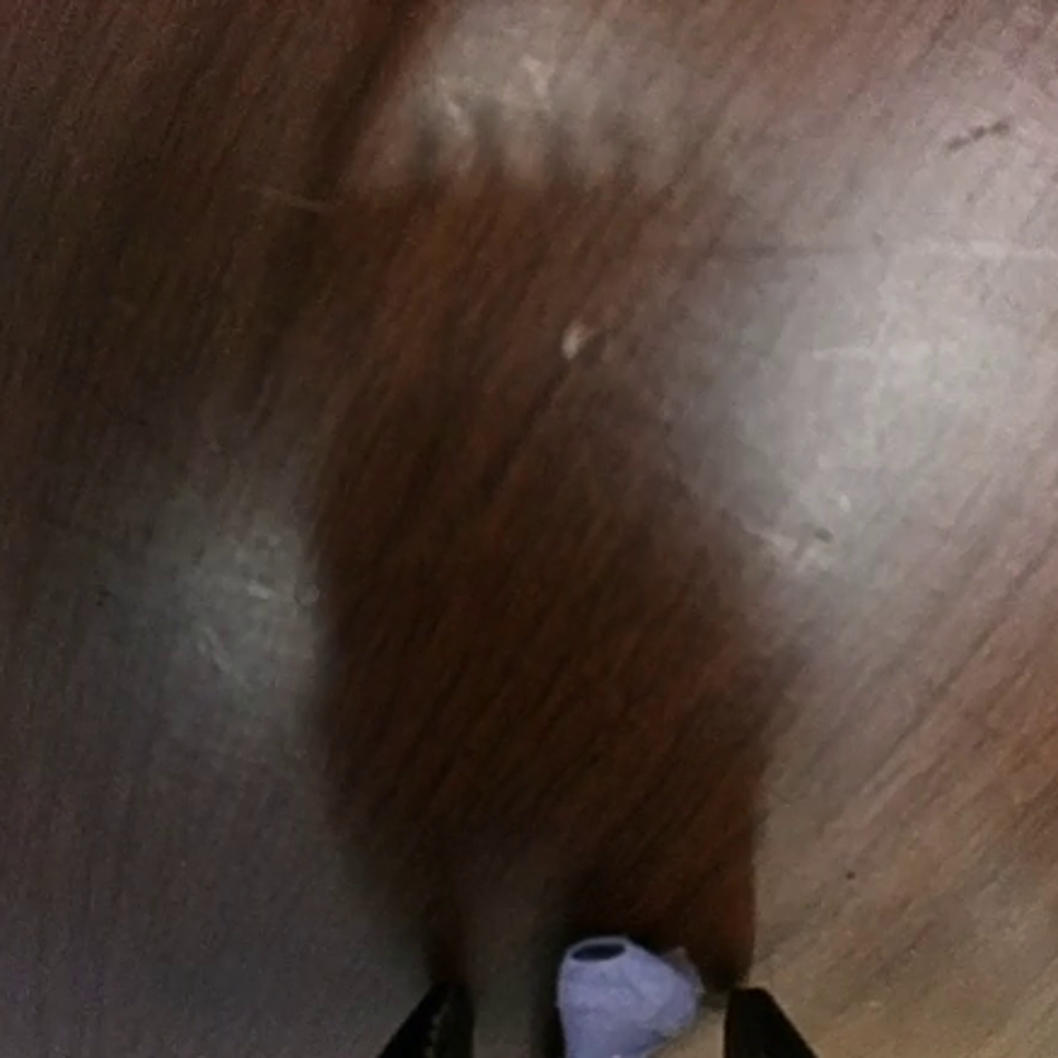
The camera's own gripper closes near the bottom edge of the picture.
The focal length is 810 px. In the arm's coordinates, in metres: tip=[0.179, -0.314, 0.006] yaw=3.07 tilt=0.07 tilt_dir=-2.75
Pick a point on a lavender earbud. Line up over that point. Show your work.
Lavender earbud: at (614, 1018)
Going straight down, the gripper lands at: (596, 1026)
Offset right in the picture ≈ 0.002 m
Offset up in the picture ≈ 0.007 m
Picture right, in the arm's axes = (cos(yaw), sin(yaw)) = (cos(3.07), sin(3.07)) = (-0.997, 0.072)
Picture up, in the arm's axes = (-sin(yaw), cos(yaw)) = (-0.072, -0.997)
Move = offset right · picture right + offset up · picture up = 0.002 · (-0.997, 0.072) + 0.007 · (-0.072, -0.997) = (-0.002, -0.007) m
New position = tip + move = (0.179, -0.314) + (-0.002, -0.007) = (0.177, -0.321) m
Distance to move = √((-0.002)² + (-0.007)²) = 0.007 m
Lined up to begin with (within 0.02 m)? 0.007 < 0.02, so yes
